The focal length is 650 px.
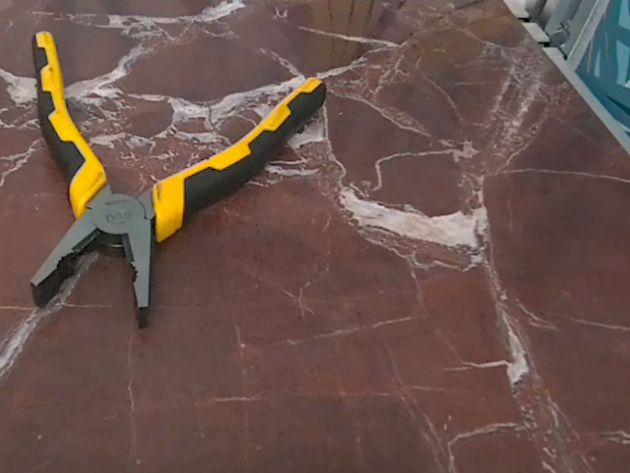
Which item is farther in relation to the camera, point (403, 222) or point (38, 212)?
point (403, 222)

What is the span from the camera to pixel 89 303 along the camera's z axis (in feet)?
0.77

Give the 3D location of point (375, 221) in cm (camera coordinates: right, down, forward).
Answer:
(2.3, -0.6, 29.6)

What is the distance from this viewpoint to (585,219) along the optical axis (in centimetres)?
32.4

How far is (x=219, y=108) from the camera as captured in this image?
0.33 meters

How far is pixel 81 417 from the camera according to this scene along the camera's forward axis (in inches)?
8.09

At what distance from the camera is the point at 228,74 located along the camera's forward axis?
0.35 meters

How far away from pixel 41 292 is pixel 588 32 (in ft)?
1.39

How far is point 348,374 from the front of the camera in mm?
241

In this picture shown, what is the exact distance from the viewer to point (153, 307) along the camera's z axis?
0.787 ft

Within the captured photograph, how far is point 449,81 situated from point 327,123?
86 mm

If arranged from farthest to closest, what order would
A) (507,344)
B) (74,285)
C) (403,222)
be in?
(403,222)
(507,344)
(74,285)

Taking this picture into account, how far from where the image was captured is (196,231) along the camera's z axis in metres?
0.27

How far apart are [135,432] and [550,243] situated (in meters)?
0.20

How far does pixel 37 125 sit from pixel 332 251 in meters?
0.15

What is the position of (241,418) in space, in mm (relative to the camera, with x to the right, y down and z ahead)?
(-27, 57, 219)

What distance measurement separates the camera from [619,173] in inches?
13.88

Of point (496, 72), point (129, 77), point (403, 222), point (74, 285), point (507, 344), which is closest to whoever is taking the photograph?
point (74, 285)

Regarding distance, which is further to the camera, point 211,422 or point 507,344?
point 507,344

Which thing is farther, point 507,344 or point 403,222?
point 403,222

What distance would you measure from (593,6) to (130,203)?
1.239 feet

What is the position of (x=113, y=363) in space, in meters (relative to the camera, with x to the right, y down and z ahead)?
(-0.072, 0.042, 0.221)

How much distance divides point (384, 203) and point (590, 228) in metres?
0.09
